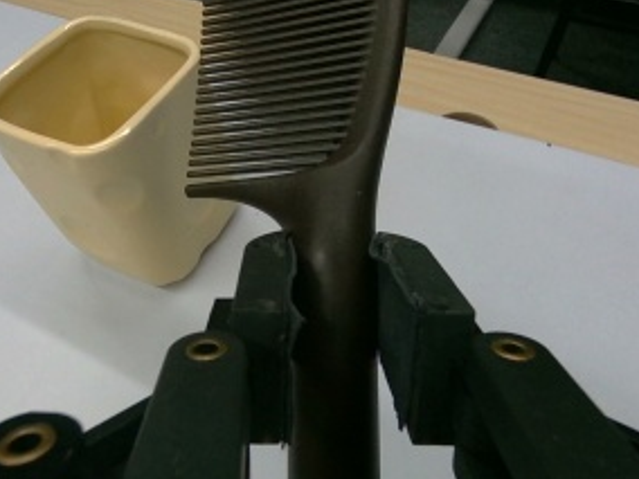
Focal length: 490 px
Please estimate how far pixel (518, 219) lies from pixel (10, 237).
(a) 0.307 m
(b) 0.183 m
a
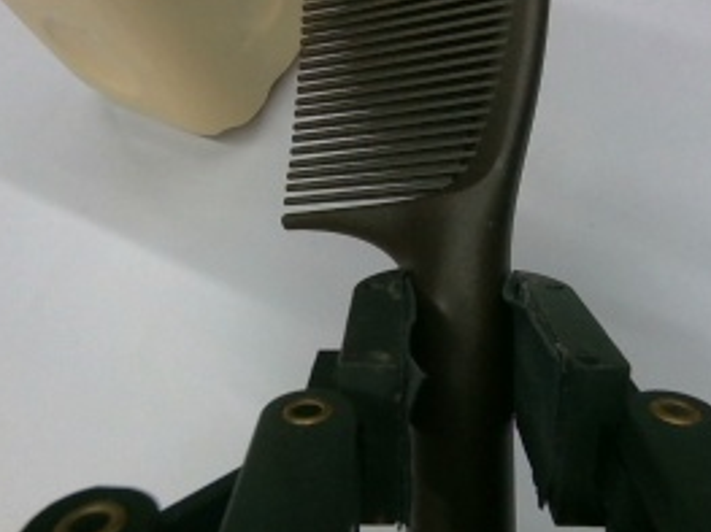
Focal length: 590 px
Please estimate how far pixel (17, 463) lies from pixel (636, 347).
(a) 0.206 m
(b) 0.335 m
a
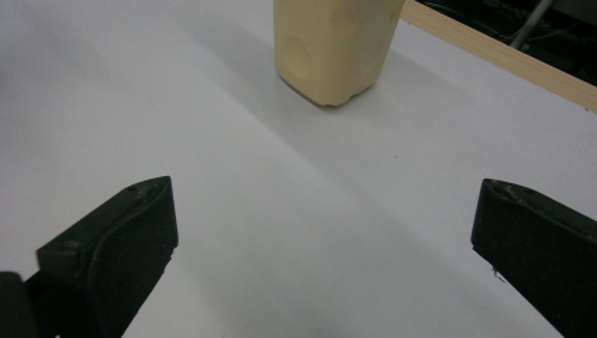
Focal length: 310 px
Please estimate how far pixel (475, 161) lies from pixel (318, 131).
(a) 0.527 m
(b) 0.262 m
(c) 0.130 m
c
